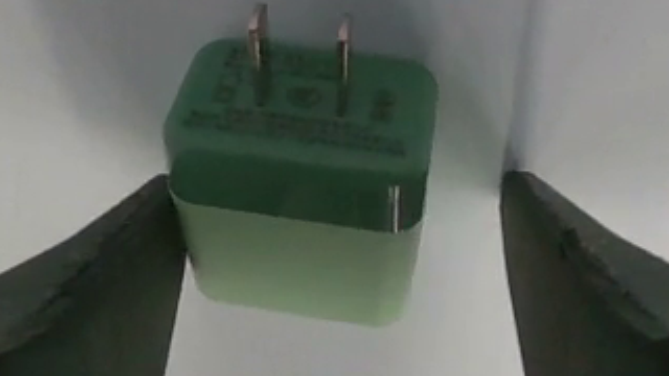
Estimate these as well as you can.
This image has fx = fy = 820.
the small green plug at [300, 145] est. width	1.6 in
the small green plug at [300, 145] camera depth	4.8 in
